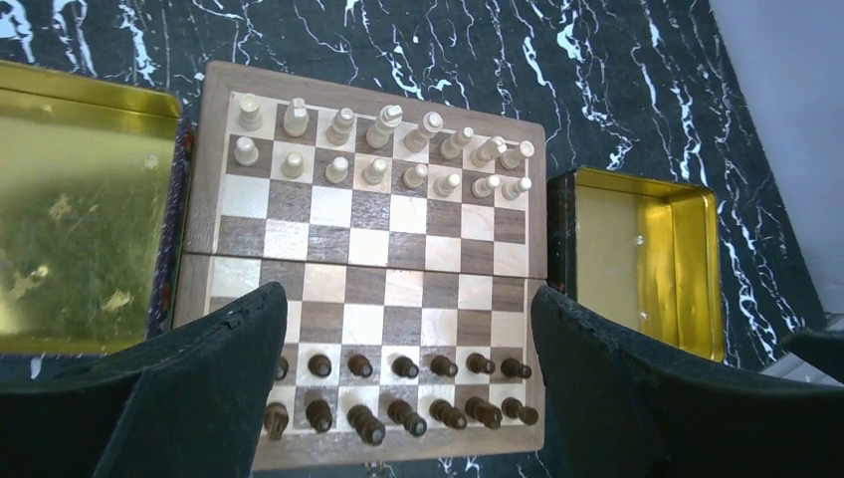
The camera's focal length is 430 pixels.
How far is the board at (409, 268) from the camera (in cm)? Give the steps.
Real size ≈ 28.5 cm
Opposite edges: (182, 265), (545, 270)
Size in pixels = sqrt((545 - 182)^2 + (270 - 265)^2) = 363 px
Distance = focal length * real size / size in pixels = 430 * 28.5 / 363 = 33.8 cm
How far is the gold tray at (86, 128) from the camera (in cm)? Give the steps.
Real size ≈ 17.8 cm
Opposite edges: (89, 80), (89, 353)
Size in pixels = 353 - 80 = 273 px
Distance = focal length * real size / size in pixels = 430 * 17.8 / 273 = 28.0 cm
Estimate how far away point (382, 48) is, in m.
0.383
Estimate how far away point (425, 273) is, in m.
0.342
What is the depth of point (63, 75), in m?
0.261
